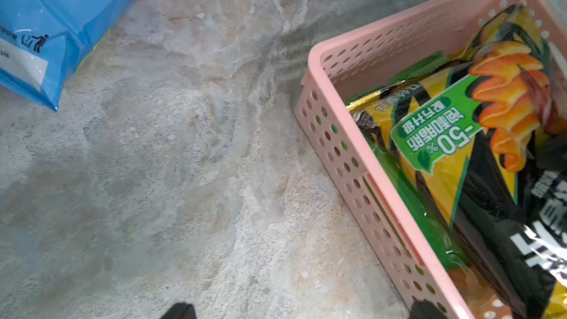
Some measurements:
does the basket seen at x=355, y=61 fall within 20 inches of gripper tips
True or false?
True.
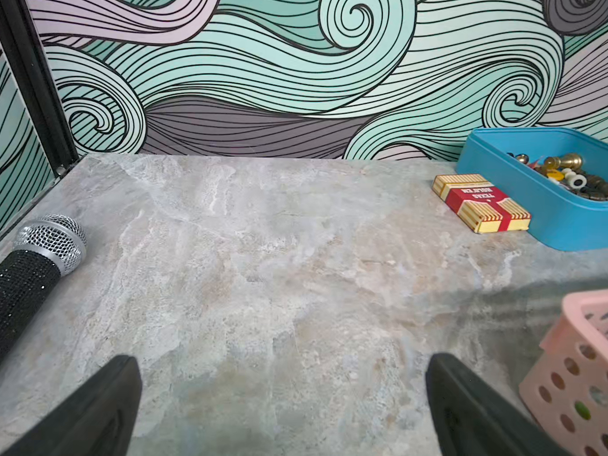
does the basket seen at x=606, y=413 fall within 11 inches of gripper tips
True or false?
True.
